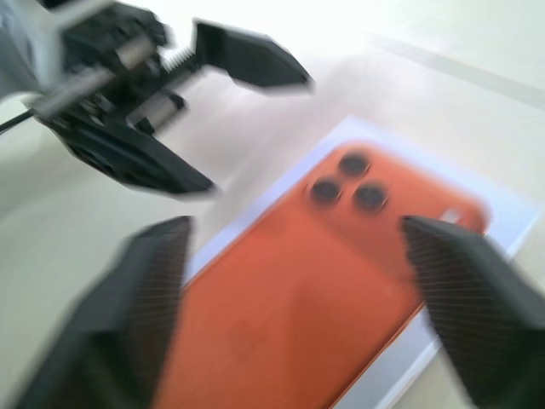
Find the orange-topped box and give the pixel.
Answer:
(306, 298)

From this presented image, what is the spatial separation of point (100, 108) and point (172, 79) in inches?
1.74

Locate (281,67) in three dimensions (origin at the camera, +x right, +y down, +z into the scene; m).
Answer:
(0.007, -0.070, 0.172)

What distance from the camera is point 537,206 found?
0.16 m

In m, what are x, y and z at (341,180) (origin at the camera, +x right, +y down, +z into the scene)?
(0.037, -0.012, 0.172)

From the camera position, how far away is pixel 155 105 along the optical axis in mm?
178

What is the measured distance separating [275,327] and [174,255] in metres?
0.06

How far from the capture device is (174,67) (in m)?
0.18

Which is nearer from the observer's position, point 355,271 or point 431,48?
point 355,271

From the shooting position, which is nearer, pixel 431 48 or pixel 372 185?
pixel 372 185

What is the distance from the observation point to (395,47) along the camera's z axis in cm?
26.2

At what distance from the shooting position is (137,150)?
0.14m

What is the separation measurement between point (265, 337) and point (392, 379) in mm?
49

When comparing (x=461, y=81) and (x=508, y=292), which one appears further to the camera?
(x=461, y=81)

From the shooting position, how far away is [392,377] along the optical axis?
12.2 centimetres

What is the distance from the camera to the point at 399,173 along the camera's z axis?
0.17m

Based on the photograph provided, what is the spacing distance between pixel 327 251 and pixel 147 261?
0.320 ft

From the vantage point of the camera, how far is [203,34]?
0.18 m
